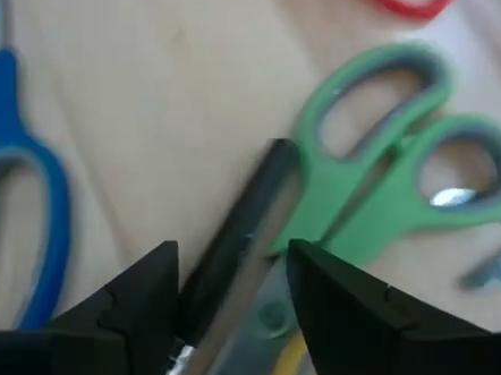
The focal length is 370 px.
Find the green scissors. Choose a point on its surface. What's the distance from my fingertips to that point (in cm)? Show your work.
Where the fingertips would meet: at (239, 255), depth ≈ 11.0 cm
Green scissors: at (392, 212), depth ≈ 12.4 cm
Forward = object depth - fingertip depth = 12.4 - 11.0 = 1.4 cm
Right of the fingertips ≈ 5.3 cm
Down from the fingertips ≈ -1.2 cm
Distance = √(forward² + right² + down²) = √(1.4² + 5.3² + (-1.2)²) = 5.6 cm
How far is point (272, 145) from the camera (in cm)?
12.9
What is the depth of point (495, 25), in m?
0.160
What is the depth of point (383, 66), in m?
0.142
